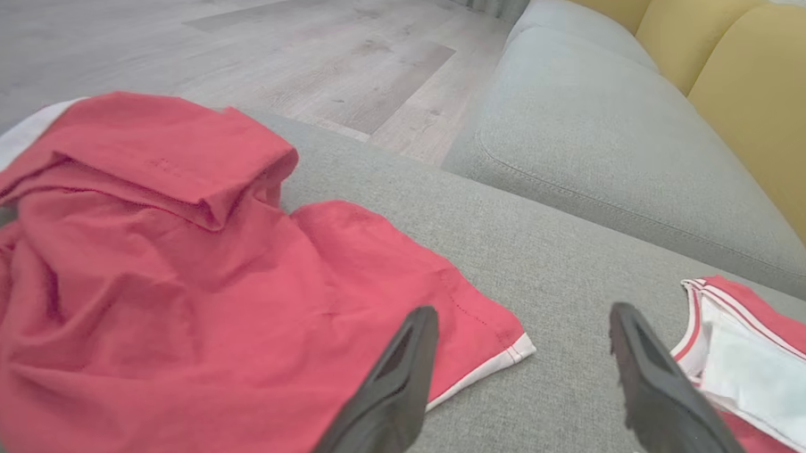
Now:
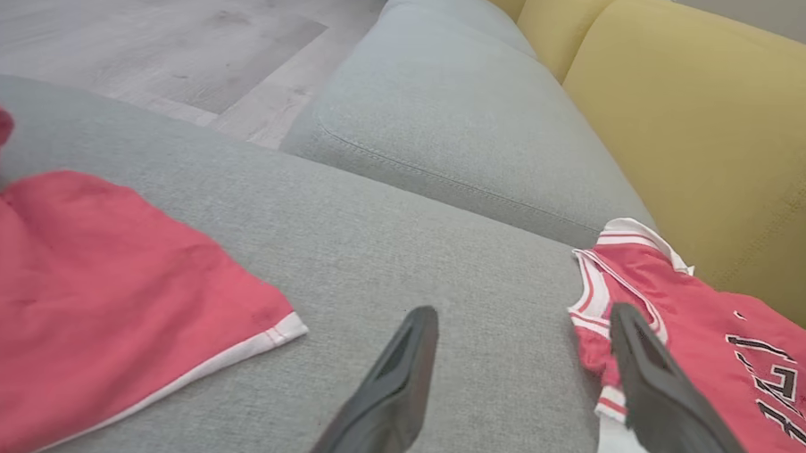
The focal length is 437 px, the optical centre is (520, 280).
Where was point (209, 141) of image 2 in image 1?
[412, 168]
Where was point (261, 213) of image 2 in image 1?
[472, 237]
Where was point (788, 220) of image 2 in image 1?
out of view
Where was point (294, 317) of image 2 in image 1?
[525, 337]
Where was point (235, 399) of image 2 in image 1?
[490, 409]
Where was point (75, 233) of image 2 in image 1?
[353, 254]
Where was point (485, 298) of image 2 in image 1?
[671, 326]
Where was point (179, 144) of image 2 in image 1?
[393, 172]
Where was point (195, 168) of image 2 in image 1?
[413, 195]
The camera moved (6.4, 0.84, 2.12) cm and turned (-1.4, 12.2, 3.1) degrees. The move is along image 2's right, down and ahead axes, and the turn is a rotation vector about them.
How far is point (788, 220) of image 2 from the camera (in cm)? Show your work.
In image 1: out of view, so can't triangulate
Depth: about 59.5 cm
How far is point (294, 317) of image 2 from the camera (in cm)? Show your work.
In image 1: (525, 337)
Lens distortion: small
Corrected for the turn = (525, 337) rotated by (1.4, -12.2, -3.1) degrees = (434, 329)
Shift in x = 434 - 294 = 140 px
Pixels from centre = 434 - 520 = -86 px
Depth = (focal length * move right - pixels from centre * move ahead) / shift = (437 * 6.4 - (-86) * 2.12) / 140 = (2796.8 - (-182.32)) / 140 = 2979.12 / 140 = 21.3 cm
